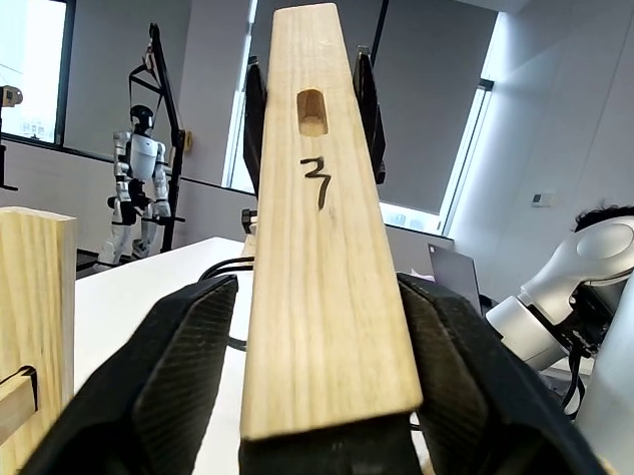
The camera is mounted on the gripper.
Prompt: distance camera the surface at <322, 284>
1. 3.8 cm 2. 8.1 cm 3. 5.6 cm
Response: 2

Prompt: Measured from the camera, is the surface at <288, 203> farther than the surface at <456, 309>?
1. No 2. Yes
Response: 2

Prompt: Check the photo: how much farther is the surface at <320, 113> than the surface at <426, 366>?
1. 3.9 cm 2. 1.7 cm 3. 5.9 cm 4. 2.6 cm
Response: 3

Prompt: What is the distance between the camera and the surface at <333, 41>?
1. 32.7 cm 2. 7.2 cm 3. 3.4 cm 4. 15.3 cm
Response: 4

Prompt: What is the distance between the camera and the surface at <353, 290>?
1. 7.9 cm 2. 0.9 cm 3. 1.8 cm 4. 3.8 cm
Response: 1

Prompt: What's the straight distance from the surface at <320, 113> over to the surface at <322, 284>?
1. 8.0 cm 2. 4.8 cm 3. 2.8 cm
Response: 1

